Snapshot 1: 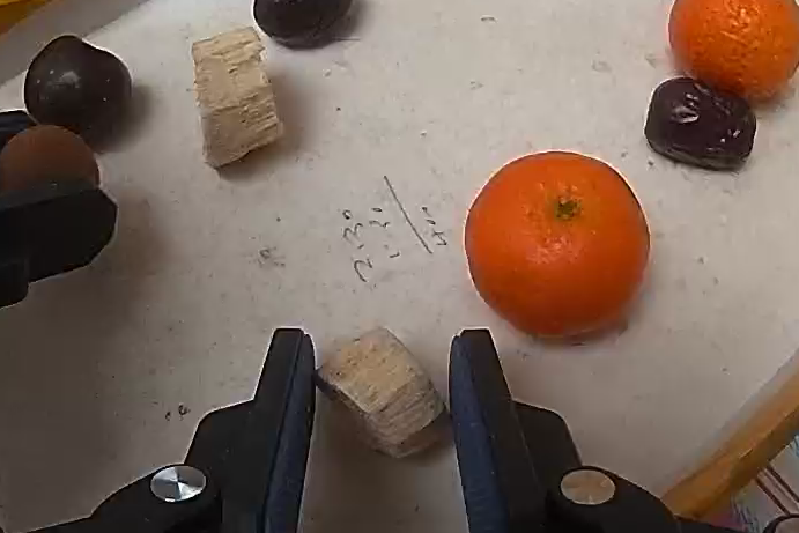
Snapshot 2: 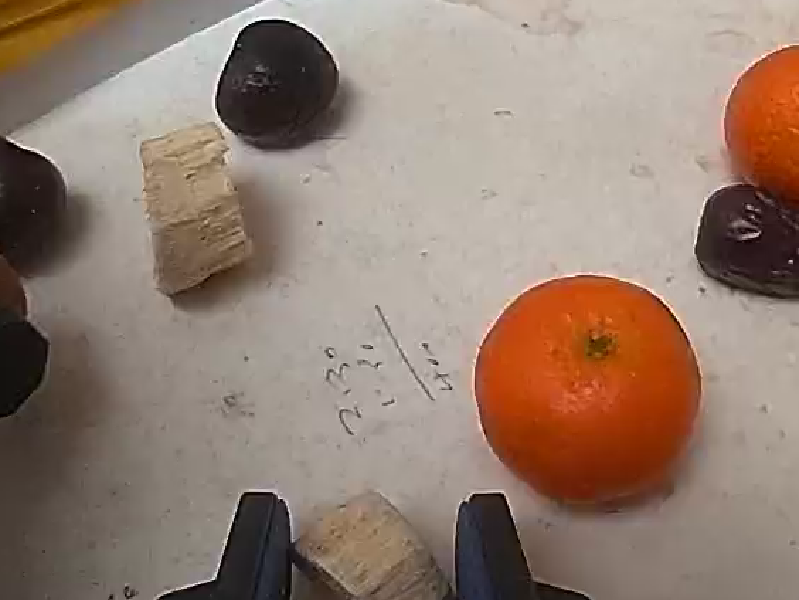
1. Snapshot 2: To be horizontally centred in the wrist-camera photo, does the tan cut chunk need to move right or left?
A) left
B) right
B) right
